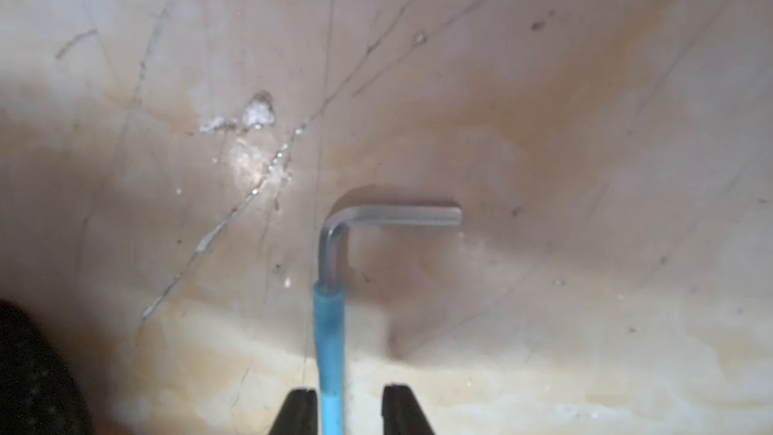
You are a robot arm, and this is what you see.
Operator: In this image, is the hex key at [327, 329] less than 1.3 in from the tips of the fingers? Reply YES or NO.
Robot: YES
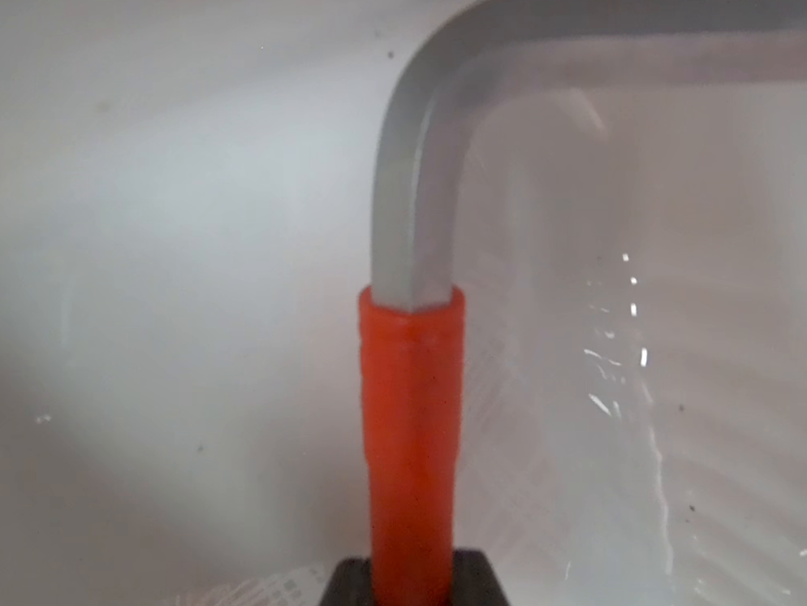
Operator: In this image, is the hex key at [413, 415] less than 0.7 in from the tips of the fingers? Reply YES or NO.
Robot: NO
